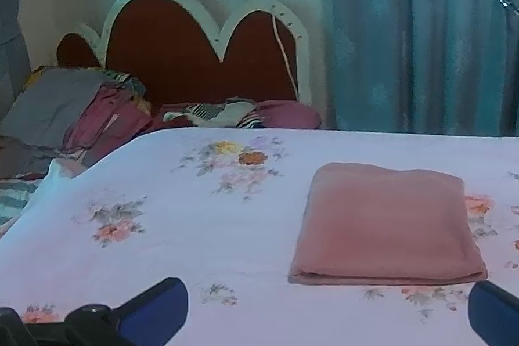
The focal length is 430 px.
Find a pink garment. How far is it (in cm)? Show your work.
Location: (387, 237)
Edge pixels: (302, 223), (469, 225)
Apparent size = √((469 − 302)² + (225 − 223)²) = 167 px
Real size ≈ 25.1 cm
Distance = focal length × real size / apparent size = 430 × 25.1 / 167 = 64.6 cm
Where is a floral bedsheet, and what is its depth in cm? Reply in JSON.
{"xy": [224, 252], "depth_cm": 59.5}
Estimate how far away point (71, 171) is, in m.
1.145
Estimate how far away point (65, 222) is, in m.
0.653
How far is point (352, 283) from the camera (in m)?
0.537
